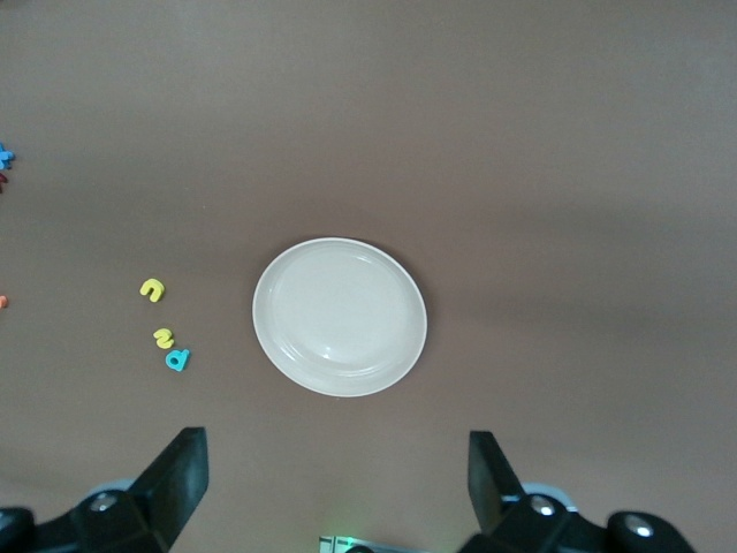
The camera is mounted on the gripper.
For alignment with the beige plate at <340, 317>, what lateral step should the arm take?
In the left-right direction, the beige plate at <340, 317> is displaced from the claw by 22 mm left.

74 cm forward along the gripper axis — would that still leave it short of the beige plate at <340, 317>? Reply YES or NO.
NO

